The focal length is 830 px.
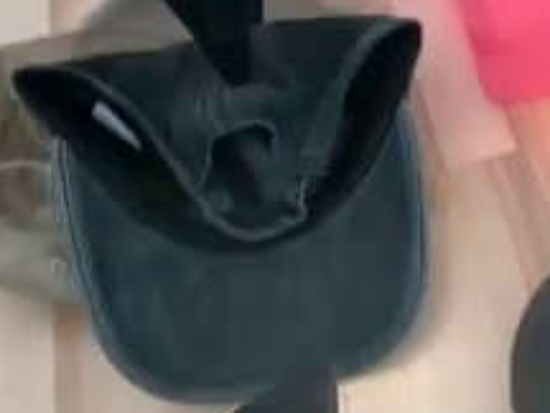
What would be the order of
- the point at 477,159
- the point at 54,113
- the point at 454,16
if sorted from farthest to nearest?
the point at 454,16 > the point at 477,159 > the point at 54,113

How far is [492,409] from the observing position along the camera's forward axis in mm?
383

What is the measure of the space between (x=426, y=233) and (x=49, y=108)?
0.183 metres

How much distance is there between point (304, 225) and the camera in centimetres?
42.3

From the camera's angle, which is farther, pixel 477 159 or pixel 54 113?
pixel 477 159

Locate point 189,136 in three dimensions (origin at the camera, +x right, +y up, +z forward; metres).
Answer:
(-0.040, 0.034, 0.427)

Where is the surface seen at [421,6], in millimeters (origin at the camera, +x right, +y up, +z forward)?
(96, 130, 537)

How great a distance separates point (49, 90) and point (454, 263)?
0.213 meters

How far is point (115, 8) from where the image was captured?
50.3 centimetres

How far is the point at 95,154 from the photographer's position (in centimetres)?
40.3

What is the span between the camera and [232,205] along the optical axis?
42.9cm

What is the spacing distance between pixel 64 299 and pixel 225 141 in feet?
0.384

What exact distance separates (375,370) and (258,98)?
0.152m

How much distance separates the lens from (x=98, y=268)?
1.292 ft

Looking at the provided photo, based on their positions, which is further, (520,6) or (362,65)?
(520,6)

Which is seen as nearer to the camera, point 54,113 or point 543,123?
point 54,113

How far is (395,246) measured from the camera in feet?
1.345

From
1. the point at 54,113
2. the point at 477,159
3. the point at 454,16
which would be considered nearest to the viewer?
the point at 54,113

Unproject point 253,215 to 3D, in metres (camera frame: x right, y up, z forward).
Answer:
(-0.009, -0.005, 0.425)

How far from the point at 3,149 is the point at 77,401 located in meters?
0.141

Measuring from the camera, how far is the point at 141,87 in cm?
41.6

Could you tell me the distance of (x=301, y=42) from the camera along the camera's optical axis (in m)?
0.450

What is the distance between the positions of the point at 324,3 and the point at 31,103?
228 millimetres
